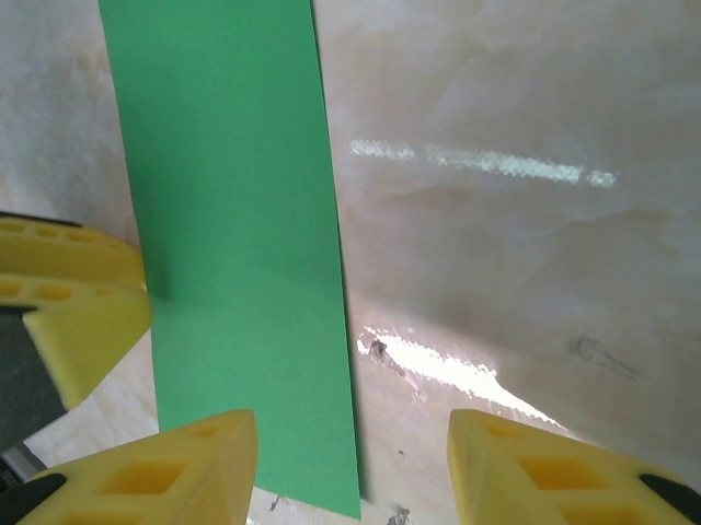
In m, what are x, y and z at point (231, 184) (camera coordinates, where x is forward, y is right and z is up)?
(0.140, -0.039, 0.027)

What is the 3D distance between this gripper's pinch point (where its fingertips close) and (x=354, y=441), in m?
0.044

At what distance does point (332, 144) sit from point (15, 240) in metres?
0.116

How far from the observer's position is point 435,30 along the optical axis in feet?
0.307

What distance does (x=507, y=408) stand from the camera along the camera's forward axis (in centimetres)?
10.2

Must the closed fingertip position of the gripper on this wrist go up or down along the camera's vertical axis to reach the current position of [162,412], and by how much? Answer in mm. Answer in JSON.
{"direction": "down", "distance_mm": 31}

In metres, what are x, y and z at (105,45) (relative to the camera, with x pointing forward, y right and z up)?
(0.164, -0.094, 0.085)

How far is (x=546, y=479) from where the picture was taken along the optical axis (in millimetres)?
71

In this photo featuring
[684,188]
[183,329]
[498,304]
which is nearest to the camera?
[684,188]

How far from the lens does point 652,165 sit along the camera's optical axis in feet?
0.253

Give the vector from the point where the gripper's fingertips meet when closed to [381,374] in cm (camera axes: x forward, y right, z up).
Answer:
(2.8, 0.8, 0.5)

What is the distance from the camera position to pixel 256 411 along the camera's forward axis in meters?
0.157

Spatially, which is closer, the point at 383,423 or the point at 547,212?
the point at 547,212

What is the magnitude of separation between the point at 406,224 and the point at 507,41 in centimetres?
4.5

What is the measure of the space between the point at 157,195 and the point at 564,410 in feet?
0.497

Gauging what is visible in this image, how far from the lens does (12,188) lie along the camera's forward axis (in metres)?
0.243

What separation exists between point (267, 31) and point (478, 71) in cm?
6.2

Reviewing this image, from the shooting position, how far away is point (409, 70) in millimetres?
99

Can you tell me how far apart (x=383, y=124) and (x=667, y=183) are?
0.060m

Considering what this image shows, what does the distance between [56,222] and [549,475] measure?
190 mm

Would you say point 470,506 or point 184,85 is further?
point 184,85

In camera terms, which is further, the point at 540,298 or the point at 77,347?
the point at 77,347

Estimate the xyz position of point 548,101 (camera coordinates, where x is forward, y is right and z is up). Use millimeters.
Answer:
(84, 39, 33)

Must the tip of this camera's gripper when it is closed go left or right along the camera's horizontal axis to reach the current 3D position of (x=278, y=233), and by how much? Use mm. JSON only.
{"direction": "left", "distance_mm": 23}

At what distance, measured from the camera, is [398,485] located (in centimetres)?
12.6

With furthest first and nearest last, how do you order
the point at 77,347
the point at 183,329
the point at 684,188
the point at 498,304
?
1. the point at 183,329
2. the point at 77,347
3. the point at 498,304
4. the point at 684,188

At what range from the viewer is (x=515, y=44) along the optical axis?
0.085m
